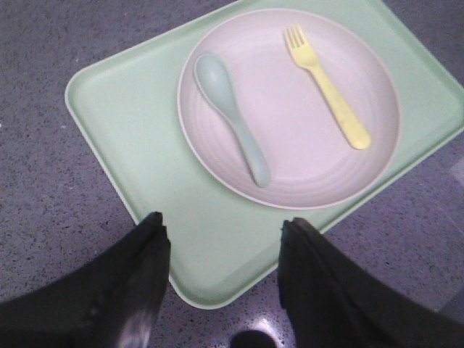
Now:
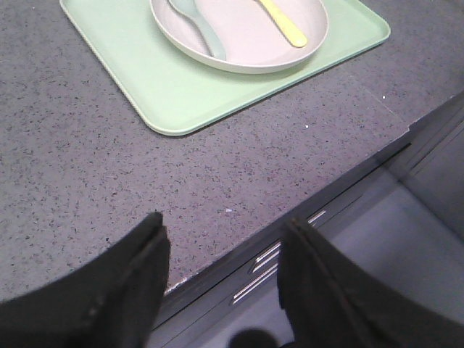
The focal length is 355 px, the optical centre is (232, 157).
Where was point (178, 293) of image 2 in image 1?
out of view
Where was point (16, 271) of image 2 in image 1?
out of view
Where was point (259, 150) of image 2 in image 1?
hidden
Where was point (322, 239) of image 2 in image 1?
on the gripper
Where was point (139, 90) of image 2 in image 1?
hidden
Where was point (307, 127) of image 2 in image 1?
hidden
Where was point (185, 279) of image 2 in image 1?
out of view
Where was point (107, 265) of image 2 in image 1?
on the gripper
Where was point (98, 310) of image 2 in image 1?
on the gripper
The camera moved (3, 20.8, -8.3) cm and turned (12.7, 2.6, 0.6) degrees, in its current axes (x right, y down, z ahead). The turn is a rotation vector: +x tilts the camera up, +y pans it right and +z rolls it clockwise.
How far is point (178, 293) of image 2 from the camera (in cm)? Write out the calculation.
In image 1: out of view, so can't triangulate
Depth by eye ≈ 29.1 cm
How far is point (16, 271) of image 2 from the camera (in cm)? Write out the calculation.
In image 1: out of view, so can't triangulate
Depth by eye ≈ 26.7 cm
